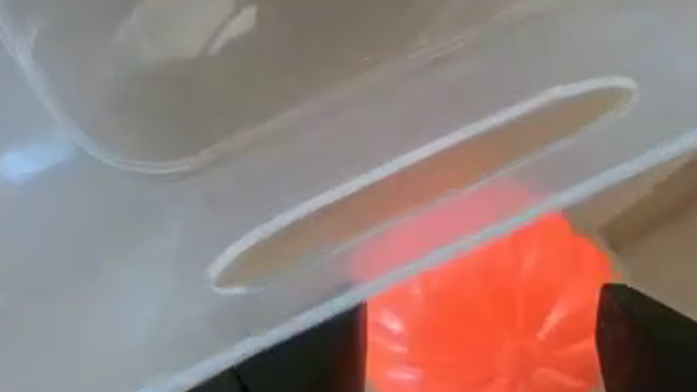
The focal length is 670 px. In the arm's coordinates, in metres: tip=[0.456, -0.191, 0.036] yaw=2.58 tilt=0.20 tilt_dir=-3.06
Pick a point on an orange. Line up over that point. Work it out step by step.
Orange: at (480, 339)
Spot straight below the gripper: (483, 298)
Offset right in the image ≈ -0.001 m
Offset up in the image ≈ -0.008 m
Image right, in the arm's axes = (cos(yaw), sin(yaw)) = (cos(2.58), sin(2.58)) = (-0.846, 0.533)
Image up, in the arm's axes = (-sin(yaw), cos(yaw)) = (-0.533, -0.846)
Move = offset right × image right + offset up × image up = -0.001 × (-0.846, 0.533) + (-0.008) × (-0.533, -0.846) = (0.005, 0.006) m
New position = tip + move = (0.456, -0.191) + (0.005, 0.006) = (0.461, -0.185) m
Length of the move = √(0.005² + 0.006²) = 0.008 m
Lined up before moving (within 0.02 m)? 0.008 < 0.02, so yes
